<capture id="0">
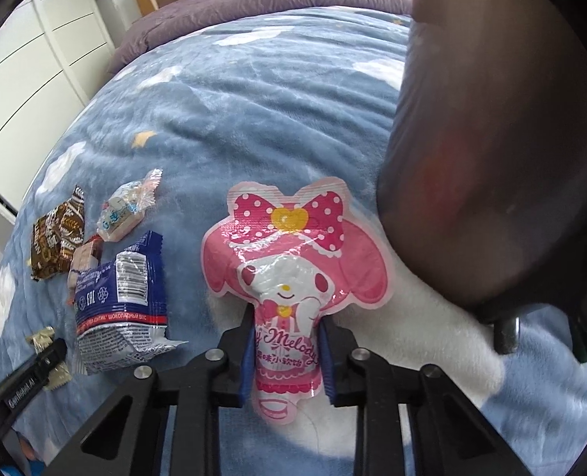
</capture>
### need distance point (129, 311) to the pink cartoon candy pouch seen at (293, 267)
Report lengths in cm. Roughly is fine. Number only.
9

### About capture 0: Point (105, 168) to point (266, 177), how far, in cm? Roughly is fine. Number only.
20

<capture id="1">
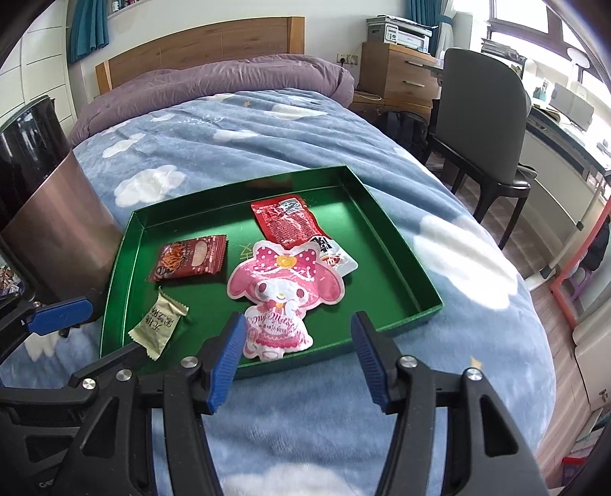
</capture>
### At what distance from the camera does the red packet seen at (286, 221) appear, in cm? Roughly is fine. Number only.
26

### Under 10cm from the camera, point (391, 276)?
nope

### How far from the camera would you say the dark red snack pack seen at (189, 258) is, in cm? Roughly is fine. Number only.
23

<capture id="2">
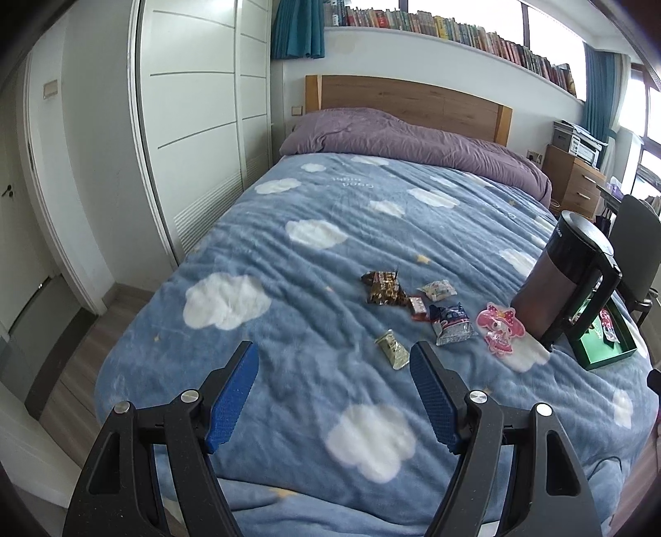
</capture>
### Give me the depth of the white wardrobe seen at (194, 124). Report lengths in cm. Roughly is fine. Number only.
84

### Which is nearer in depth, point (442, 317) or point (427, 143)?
point (442, 317)

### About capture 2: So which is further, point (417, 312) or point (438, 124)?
point (438, 124)

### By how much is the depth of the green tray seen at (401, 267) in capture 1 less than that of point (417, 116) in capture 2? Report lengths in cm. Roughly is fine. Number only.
127

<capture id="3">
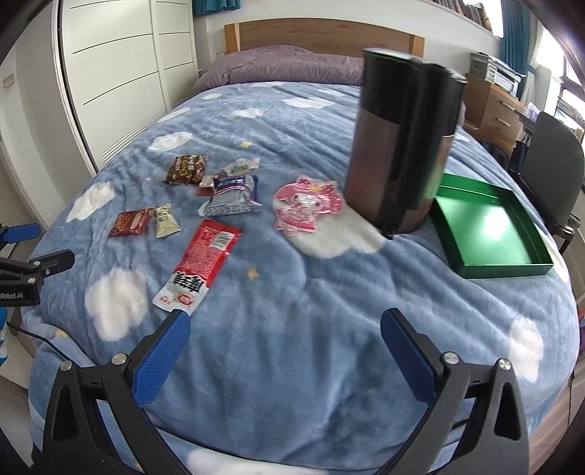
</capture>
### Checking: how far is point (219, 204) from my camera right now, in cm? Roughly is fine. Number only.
30

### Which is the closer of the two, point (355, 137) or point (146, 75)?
point (355, 137)

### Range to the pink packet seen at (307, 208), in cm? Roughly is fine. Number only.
31

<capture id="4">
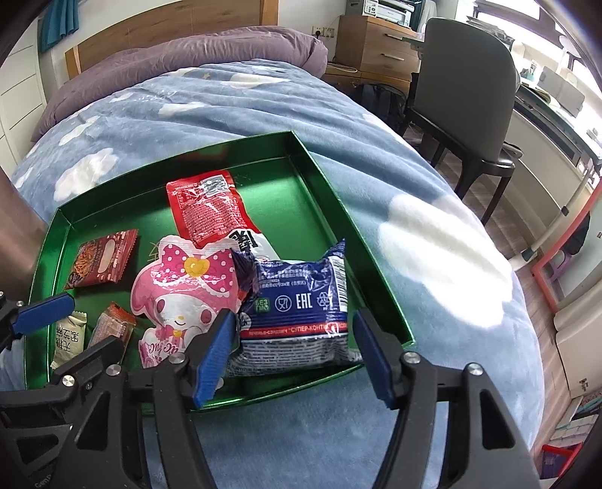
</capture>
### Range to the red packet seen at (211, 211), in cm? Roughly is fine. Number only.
18

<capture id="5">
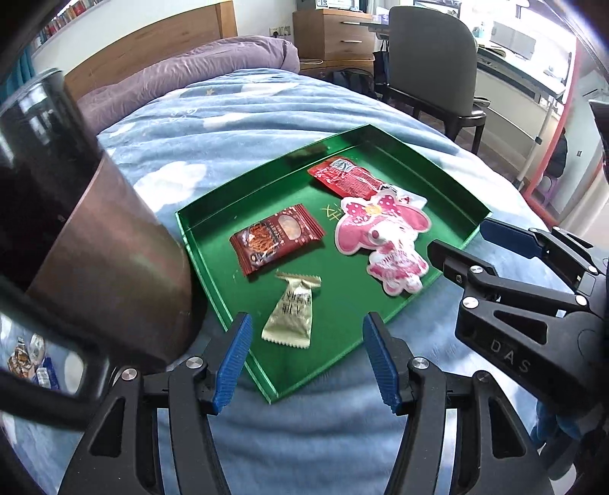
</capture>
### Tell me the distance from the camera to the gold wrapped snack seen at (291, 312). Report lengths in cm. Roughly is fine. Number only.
18

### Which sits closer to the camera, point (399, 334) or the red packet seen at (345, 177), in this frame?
point (399, 334)

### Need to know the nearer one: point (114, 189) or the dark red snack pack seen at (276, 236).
point (114, 189)

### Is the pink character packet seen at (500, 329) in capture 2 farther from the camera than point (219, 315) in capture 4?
yep

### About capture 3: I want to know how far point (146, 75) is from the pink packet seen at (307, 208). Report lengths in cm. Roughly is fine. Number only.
143

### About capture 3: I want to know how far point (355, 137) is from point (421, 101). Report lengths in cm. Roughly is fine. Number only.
15

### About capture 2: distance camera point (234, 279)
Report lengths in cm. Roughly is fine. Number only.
49

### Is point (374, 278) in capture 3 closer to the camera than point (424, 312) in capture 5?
nope

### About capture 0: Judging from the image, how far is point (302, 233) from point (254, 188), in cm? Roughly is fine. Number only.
3

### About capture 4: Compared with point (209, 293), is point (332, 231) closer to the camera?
nope

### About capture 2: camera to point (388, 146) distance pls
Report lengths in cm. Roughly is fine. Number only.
116

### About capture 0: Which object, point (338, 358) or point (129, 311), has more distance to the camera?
point (129, 311)

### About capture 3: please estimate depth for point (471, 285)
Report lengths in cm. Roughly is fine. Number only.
22

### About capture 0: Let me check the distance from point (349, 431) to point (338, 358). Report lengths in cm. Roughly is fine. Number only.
5

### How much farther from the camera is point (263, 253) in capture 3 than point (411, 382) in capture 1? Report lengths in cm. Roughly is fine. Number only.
21

